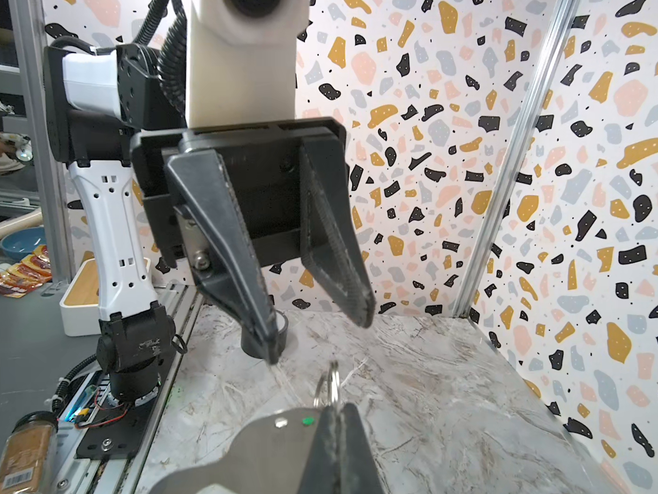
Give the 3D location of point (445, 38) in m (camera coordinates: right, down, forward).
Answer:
(0.261, -0.437, 0.692)

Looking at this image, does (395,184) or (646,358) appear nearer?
(646,358)

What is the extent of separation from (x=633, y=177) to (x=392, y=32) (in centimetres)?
53.2

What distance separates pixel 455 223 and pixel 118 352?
774mm

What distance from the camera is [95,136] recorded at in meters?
0.409

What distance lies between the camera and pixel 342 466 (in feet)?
0.231

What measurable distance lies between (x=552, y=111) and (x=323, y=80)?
53.4 cm

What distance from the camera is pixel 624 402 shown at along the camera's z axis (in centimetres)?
52.8

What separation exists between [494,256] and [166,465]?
2.710 ft

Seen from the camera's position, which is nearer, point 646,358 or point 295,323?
point 646,358

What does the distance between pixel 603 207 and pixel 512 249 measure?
0.226 meters

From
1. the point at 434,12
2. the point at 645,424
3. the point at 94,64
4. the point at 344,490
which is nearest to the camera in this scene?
the point at 344,490

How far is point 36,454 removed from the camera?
373 millimetres

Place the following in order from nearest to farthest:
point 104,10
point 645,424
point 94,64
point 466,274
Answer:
1. point 94,64
2. point 645,424
3. point 104,10
4. point 466,274

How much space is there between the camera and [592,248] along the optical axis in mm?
599

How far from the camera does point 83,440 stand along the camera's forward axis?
431 millimetres

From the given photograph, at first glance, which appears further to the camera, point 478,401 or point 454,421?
point 478,401

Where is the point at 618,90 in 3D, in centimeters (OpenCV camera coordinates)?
(54.9, -27.7, 57.4)

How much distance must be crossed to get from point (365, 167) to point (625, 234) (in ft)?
1.704

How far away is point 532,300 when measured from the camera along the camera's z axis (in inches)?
28.40

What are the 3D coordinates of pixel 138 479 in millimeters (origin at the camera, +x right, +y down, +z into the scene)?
(-239, 273, 413)

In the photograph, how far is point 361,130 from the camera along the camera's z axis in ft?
2.425

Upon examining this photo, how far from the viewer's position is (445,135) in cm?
76.6
